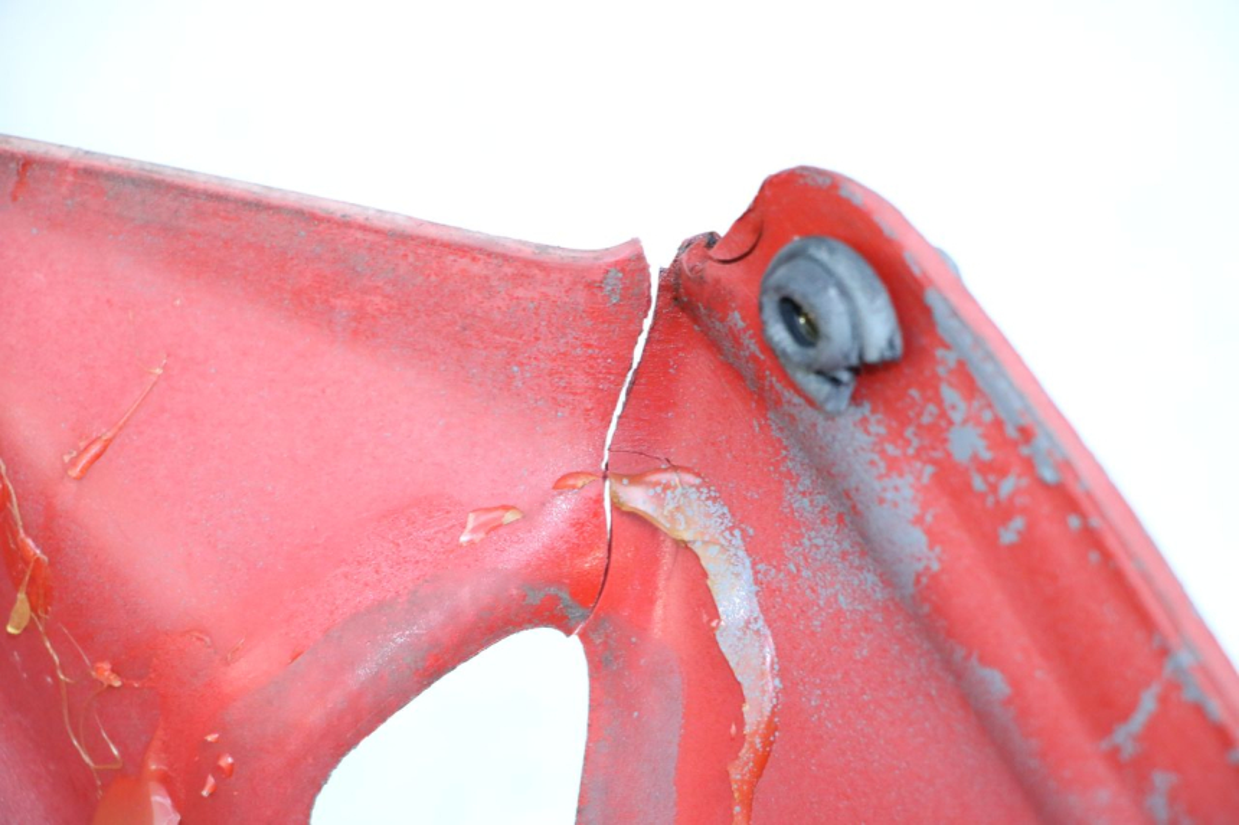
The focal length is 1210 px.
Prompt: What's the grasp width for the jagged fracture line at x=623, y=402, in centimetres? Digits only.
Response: 0.1

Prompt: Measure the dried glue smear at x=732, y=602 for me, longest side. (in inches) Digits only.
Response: 1.5

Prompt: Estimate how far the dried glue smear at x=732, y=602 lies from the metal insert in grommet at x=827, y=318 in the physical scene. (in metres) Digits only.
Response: 0.037

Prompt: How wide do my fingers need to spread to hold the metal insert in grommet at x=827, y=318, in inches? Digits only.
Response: 0.6

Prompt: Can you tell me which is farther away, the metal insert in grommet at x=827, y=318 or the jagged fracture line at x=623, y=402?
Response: jagged fracture line

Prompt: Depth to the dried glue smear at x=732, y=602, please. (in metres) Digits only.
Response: 0.126

